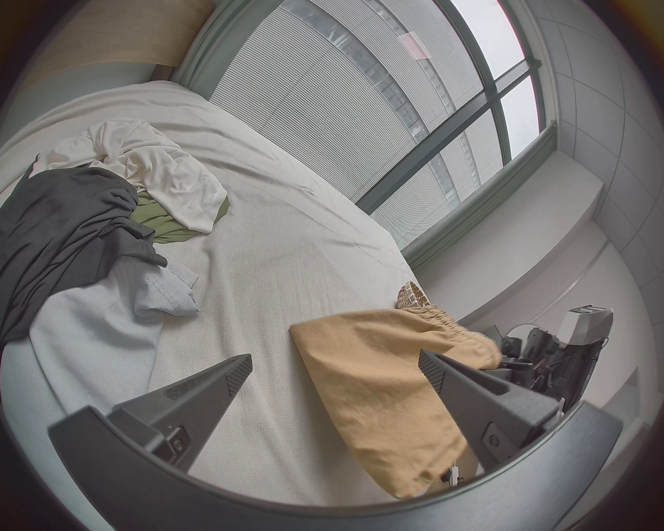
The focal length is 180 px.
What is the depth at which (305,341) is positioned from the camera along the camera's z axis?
0.240 meters

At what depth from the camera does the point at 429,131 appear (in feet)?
3.569

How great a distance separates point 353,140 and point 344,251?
37.61 inches

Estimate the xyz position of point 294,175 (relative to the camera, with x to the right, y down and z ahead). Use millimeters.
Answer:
(-159, -392, 715)

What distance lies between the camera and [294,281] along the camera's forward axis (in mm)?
334

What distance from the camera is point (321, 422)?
193 millimetres

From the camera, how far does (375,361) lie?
212 mm

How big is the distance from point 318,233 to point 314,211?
0.399 feet

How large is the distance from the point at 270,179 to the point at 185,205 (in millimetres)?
341

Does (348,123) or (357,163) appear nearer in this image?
(348,123)

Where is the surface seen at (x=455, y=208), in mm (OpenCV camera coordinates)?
(1249, -578, 1529)

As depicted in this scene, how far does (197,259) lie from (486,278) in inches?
87.98

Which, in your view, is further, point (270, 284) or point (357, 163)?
point (357, 163)

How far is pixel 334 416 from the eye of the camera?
0.166 m

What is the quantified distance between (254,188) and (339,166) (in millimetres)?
957

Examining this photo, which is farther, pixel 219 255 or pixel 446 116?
pixel 446 116

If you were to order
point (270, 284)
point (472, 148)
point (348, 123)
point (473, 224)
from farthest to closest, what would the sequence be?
point (473, 224), point (472, 148), point (348, 123), point (270, 284)

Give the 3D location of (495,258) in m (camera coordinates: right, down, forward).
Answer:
(1.730, -0.082, 1.473)

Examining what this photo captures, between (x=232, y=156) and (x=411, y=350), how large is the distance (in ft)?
2.048

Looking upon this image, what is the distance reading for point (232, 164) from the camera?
0.399 meters

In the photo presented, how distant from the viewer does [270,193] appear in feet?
1.507

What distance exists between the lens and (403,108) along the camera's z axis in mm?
940

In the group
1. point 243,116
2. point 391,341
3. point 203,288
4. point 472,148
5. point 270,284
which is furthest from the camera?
point 472,148
